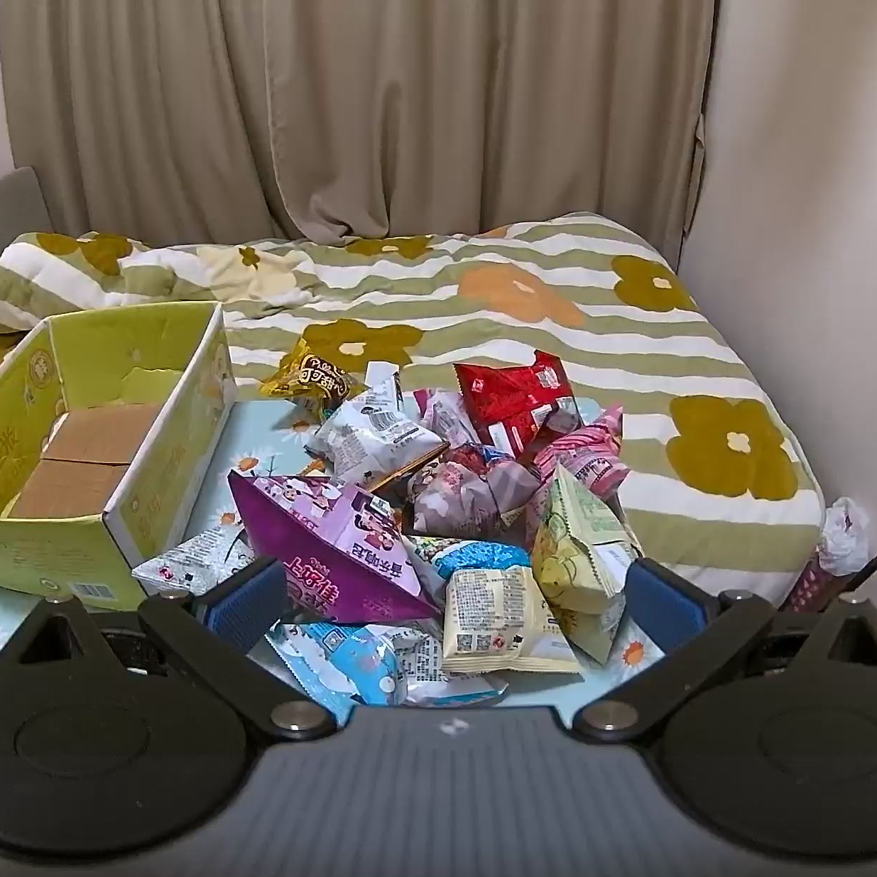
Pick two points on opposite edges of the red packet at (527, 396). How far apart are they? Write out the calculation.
True size ≈ 10.5 cm
Edge pixels: (469, 416), (569, 383)
Size in the image = √((569 − 469)² + (416 − 383)²) = 105 px
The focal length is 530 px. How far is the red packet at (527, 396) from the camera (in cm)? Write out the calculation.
Distance = focal length × true size ÷ size in the image = 530 × 10.5 ÷ 105 = 53.0 cm
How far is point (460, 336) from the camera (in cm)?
99.4
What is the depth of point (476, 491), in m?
0.42
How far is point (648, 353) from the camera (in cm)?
102.4
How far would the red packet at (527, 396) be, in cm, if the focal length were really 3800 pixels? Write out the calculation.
Distance = focal length × true size ÷ size in the image = 3800 × 10.5 ÷ 105 = 380.0 cm
